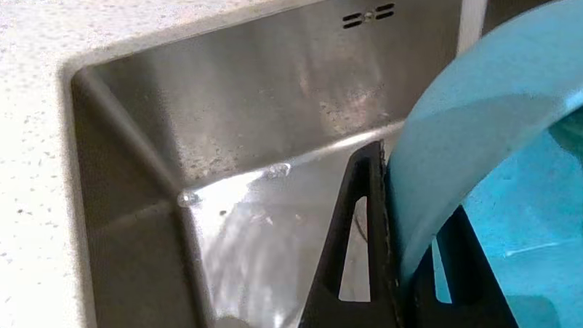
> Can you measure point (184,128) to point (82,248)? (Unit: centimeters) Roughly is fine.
19
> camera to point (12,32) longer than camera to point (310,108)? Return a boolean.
false
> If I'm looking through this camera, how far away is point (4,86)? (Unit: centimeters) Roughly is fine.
39
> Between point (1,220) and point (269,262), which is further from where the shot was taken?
point (269,262)
